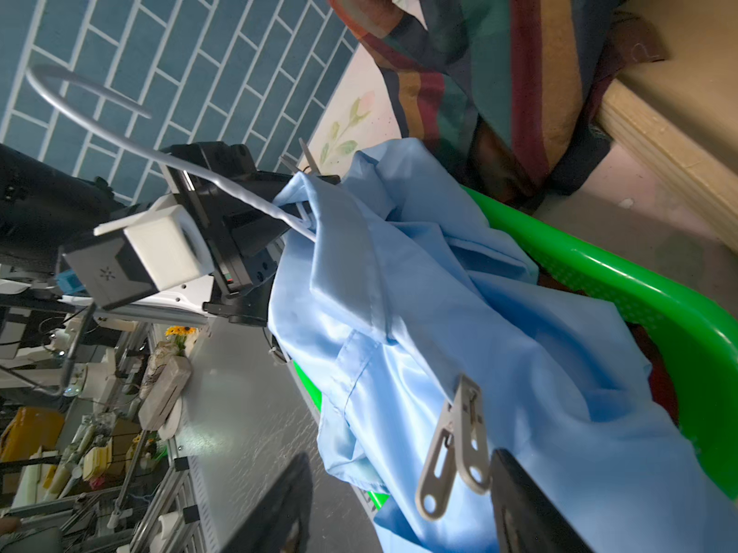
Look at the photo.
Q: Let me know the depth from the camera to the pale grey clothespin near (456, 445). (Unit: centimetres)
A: The depth is 11 centimetres.
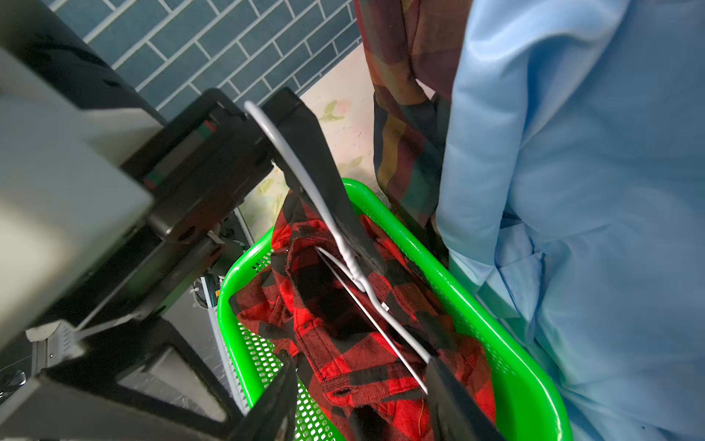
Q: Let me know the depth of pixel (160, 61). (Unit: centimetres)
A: The depth is 45 centimetres.
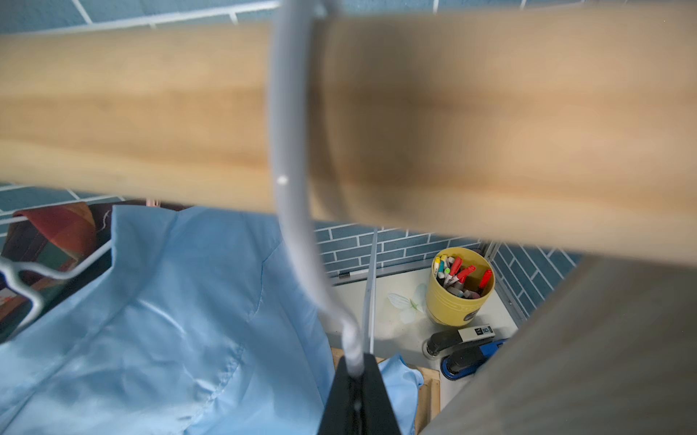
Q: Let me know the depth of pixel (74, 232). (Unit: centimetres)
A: The depth is 23 centimetres.
